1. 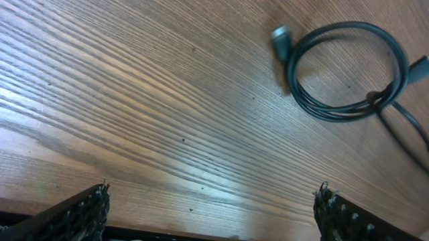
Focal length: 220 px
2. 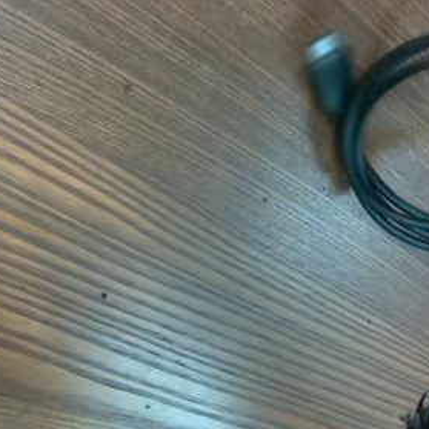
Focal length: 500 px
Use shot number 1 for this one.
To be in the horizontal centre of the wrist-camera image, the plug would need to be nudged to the left.
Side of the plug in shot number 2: right.
